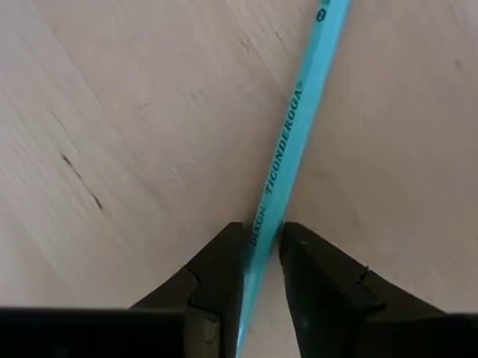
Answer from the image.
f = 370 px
How far must the fingertips go to be at the pencil at x=291, y=146?
Answer:
about 1.3 inches
